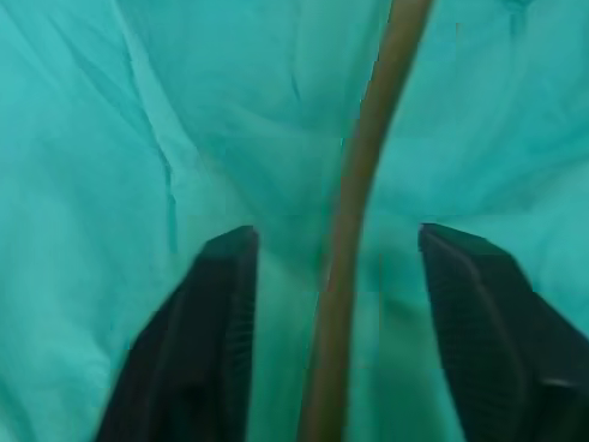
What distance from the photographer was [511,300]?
0.070 metres

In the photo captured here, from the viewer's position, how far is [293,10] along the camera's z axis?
171 millimetres

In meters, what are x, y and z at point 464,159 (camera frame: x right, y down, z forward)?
(0.050, -0.018, 0.138)

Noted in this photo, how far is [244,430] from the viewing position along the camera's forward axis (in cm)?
8.2

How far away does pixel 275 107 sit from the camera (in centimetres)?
15.7

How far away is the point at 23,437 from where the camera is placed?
125mm

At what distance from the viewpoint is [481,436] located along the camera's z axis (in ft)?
0.245

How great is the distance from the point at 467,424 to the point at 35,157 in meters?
0.157

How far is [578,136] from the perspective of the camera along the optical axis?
0.472ft

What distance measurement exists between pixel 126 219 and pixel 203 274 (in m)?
0.080

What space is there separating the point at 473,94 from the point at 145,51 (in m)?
0.111

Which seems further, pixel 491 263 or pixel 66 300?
pixel 66 300

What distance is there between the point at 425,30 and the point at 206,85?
0.077 meters

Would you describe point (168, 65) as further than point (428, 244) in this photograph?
Yes

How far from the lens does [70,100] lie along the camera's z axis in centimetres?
17.2

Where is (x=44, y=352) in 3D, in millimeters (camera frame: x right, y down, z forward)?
(-70, 37, 135)

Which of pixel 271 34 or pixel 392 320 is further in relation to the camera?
pixel 271 34

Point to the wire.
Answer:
[397,65]
